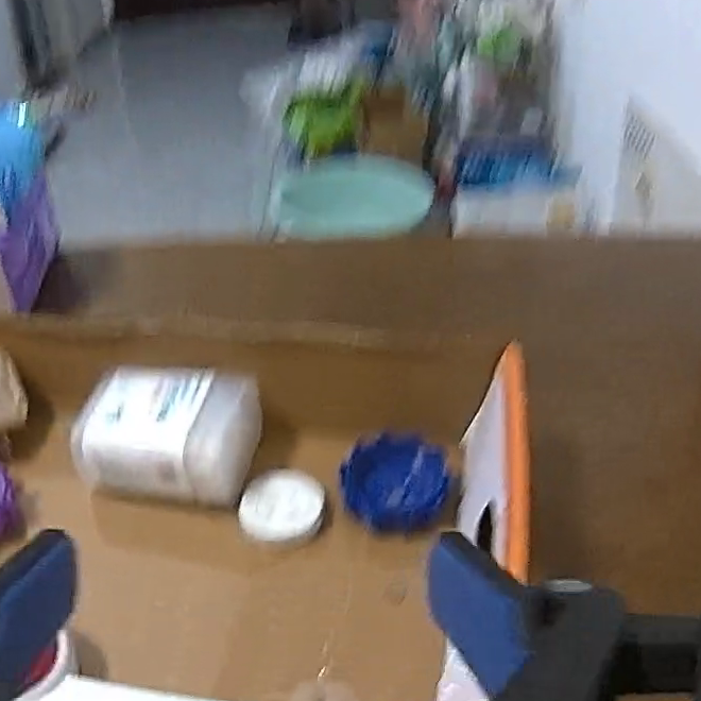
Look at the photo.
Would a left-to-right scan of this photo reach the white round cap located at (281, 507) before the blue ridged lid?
Yes
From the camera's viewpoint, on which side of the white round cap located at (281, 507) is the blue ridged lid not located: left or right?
Left
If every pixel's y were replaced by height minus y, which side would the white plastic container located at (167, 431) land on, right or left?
Left
